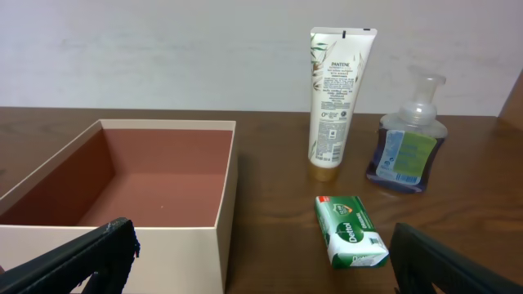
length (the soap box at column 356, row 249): 8.4 cm
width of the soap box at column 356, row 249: 5.5 cm
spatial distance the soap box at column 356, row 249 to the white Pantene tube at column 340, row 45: 22.9 cm
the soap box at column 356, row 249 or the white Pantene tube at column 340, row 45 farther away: The white Pantene tube
